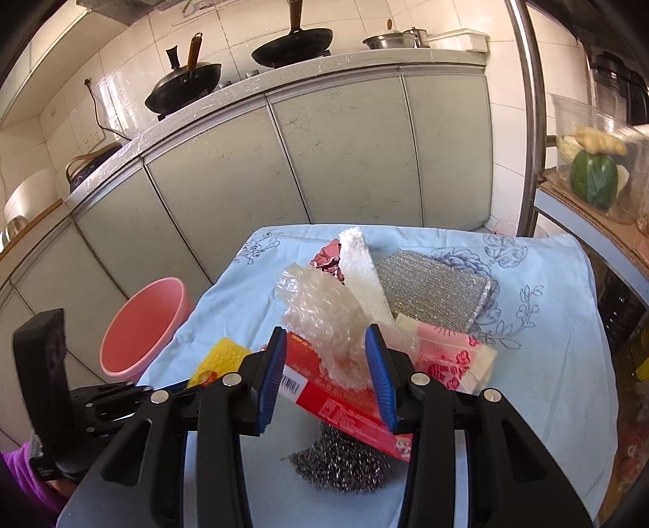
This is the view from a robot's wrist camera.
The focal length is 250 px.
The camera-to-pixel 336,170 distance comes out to 0.70 m.
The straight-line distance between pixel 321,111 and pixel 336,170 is 0.18 m.
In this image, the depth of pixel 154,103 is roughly 0.60 m.
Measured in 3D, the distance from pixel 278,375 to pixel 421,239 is 0.26 m.
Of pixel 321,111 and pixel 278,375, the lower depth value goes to pixel 278,375.
